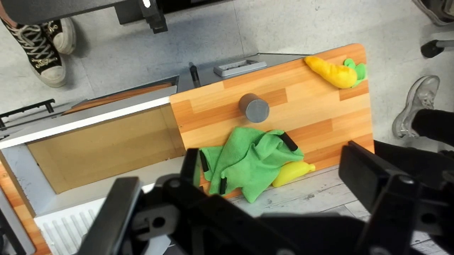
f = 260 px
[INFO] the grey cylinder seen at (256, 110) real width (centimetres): 4.3
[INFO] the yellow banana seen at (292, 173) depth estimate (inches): 21.2
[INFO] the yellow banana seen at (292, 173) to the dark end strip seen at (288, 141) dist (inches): 2.8
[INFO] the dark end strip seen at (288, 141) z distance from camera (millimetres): 514
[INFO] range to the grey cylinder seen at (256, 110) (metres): 0.462
